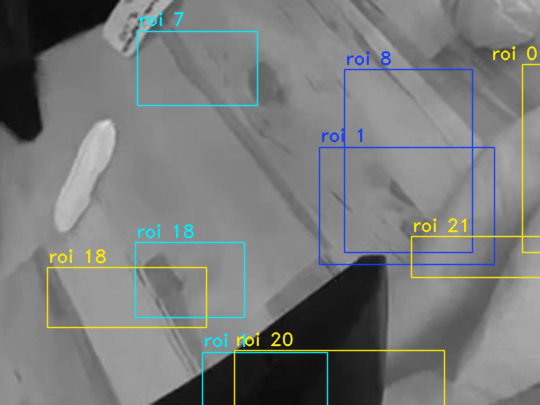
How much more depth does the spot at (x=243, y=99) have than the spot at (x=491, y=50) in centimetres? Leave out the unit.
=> 8.0
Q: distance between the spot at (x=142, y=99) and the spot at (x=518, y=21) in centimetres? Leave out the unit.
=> 22.6
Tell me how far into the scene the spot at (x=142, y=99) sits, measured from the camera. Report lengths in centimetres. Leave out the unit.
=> 41.5
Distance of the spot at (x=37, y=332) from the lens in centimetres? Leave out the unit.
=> 40.1
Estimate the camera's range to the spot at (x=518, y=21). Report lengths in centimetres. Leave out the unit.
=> 28.1
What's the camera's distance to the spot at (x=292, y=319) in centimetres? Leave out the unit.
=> 8.3
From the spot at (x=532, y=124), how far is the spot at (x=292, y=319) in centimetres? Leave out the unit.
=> 22.8
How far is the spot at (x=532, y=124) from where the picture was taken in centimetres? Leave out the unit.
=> 27.6
